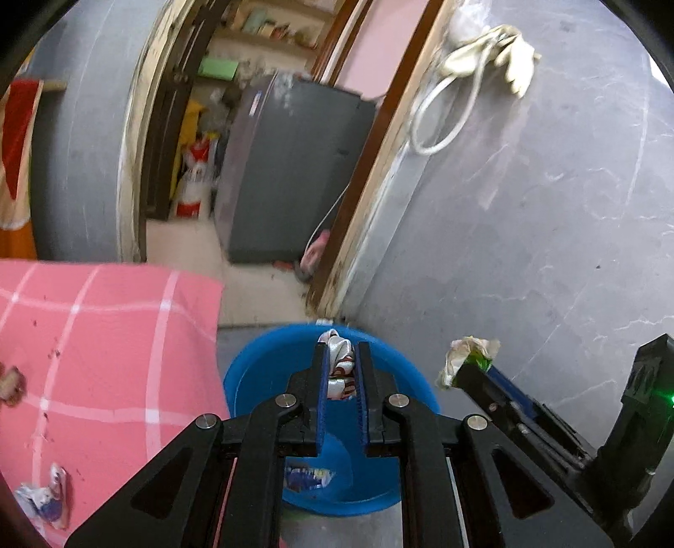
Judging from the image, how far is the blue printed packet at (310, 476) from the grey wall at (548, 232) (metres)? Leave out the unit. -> 0.713
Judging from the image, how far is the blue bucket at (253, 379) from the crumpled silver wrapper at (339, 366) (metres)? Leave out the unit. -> 0.239
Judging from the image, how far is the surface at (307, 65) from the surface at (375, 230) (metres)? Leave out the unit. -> 1.530
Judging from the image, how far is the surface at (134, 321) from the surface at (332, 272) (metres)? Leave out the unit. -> 0.792
